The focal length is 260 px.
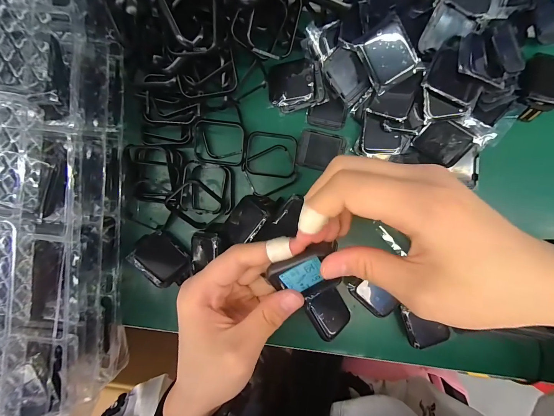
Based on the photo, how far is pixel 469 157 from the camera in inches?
8.82

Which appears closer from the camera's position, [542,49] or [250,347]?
[250,347]

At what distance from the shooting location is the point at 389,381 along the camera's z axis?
0.33 m

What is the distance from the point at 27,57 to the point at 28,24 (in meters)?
0.02

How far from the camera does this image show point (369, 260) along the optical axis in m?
0.14

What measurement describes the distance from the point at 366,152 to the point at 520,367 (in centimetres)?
24.2

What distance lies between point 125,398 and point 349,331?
10.63 inches

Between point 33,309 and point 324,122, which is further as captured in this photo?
point 324,122

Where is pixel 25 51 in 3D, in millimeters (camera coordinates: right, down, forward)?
(-147, -92, 153)

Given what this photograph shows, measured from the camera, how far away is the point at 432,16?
18.3 centimetres

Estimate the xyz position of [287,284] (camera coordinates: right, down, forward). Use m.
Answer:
(0.007, 0.049, 0.167)

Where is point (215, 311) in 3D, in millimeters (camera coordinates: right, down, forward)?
(-39, 65, 164)

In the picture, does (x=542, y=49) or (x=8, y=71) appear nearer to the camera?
(x=8, y=71)

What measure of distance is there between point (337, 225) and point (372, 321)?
0.16 metres

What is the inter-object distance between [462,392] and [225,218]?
43.1 centimetres

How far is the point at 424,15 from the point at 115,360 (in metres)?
0.38

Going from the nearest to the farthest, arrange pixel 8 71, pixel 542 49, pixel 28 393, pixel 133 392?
pixel 8 71 < pixel 28 393 < pixel 542 49 < pixel 133 392

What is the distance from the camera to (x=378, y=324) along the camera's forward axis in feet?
0.88

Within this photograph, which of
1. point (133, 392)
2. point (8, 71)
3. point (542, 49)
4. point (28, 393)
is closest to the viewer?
point (8, 71)

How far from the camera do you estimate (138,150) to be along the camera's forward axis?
23.1 centimetres

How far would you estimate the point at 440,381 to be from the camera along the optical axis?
0.37m

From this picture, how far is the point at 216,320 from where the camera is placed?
162mm

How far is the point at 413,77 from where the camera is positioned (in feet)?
0.65
